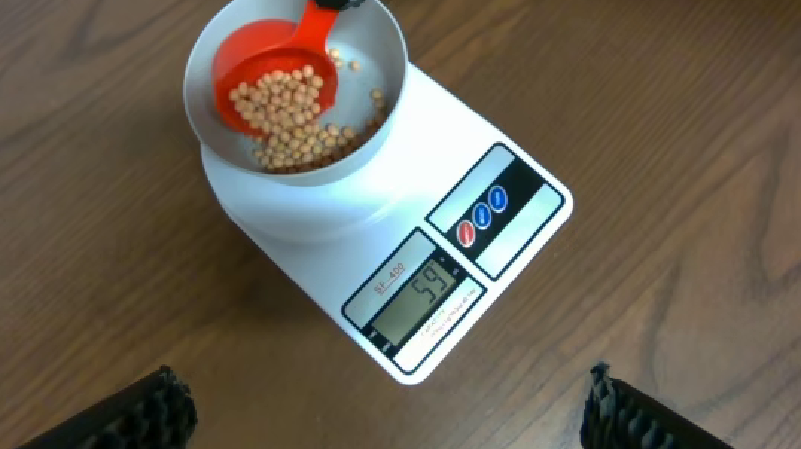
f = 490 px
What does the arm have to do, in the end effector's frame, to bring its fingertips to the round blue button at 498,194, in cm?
6.4cm to the right / 3.5cm down / 20.2cm forward
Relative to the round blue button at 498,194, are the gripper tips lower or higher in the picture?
lower
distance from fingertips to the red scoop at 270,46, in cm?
19.9cm
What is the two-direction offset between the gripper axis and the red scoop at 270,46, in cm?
6.0cm to the left / 5.0cm up
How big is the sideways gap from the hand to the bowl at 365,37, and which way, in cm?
1.5cm to the left
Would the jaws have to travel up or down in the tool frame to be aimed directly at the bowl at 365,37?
up
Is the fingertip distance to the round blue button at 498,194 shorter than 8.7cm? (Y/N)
N
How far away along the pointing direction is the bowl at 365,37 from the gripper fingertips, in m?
0.231m
